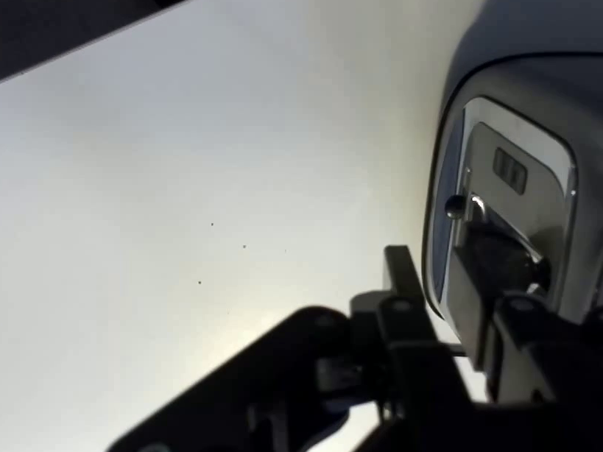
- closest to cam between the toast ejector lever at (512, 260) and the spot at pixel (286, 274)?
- the toast ejector lever at (512, 260)
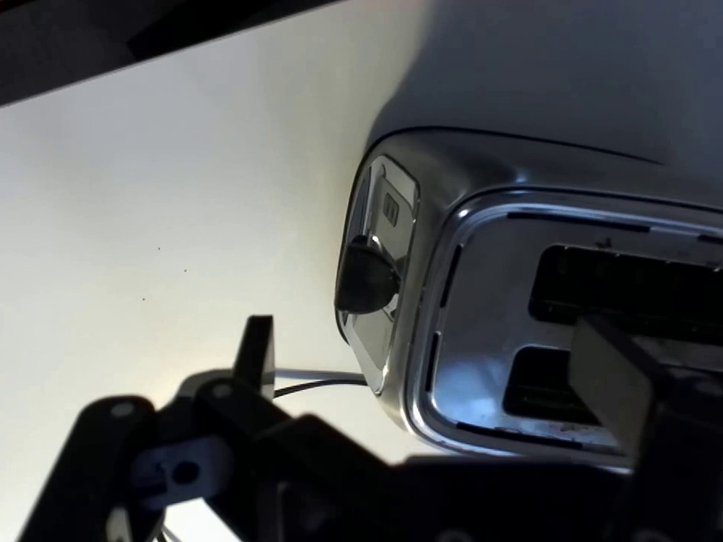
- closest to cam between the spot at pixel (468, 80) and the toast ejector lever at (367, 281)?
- the toast ejector lever at (367, 281)
